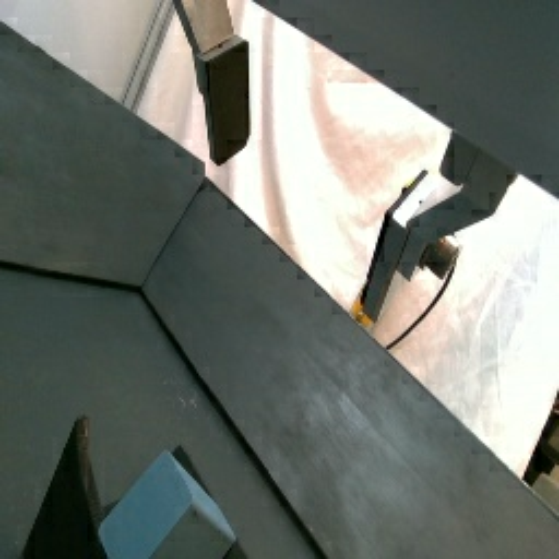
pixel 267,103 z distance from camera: 739 millimeters
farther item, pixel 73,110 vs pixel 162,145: pixel 162,145
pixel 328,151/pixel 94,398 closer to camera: pixel 94,398
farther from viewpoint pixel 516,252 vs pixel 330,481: pixel 516,252
